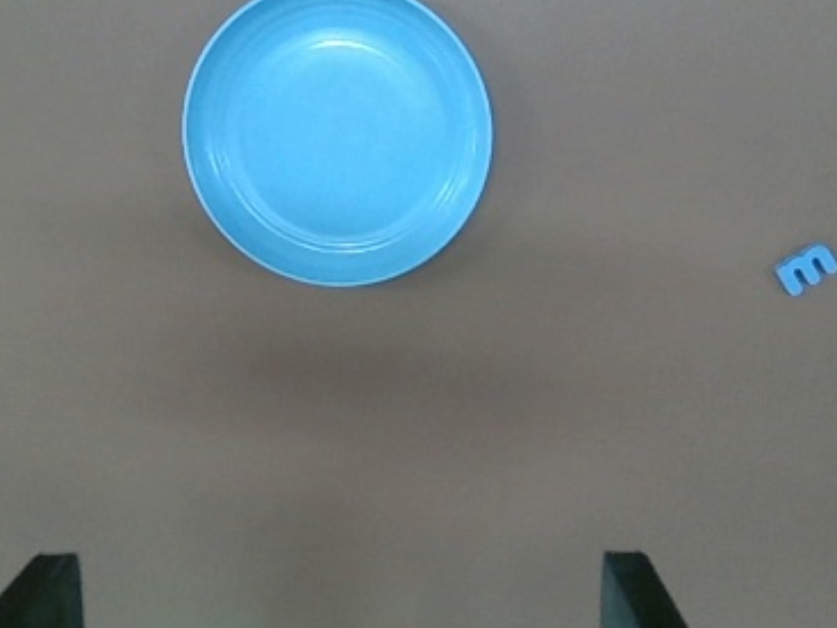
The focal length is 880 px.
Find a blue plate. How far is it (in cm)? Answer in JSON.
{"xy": [335, 124], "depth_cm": 57.8}
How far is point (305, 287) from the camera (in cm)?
61.0
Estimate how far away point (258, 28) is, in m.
0.56
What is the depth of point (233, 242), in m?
0.57
